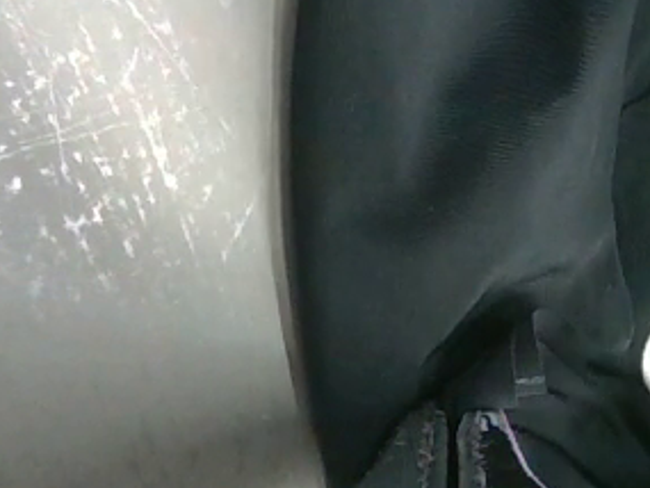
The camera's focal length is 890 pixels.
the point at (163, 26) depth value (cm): 10.5
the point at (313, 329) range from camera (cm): 12.7
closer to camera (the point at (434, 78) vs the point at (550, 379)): point at (434, 78)
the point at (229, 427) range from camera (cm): 12.4
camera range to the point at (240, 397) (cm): 12.4
